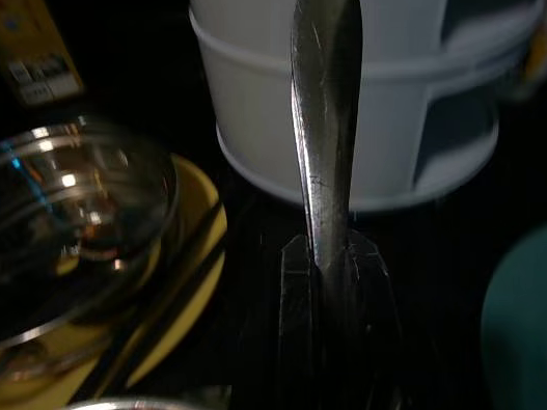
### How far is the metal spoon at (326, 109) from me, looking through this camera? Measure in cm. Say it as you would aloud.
Ten centimetres

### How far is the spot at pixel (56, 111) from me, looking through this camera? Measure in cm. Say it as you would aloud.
Forty-three centimetres

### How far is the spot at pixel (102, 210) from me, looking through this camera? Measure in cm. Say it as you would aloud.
Thirty centimetres

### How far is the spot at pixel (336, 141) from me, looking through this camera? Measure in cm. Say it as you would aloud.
Nine centimetres

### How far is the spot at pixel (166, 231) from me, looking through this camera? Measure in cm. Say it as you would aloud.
Twenty-four centimetres

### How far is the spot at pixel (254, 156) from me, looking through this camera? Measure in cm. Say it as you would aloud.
Thirty-two centimetres

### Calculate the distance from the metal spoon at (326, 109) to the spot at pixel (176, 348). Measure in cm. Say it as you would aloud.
Nineteen centimetres

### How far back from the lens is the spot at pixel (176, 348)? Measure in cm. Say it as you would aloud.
Twenty-four centimetres

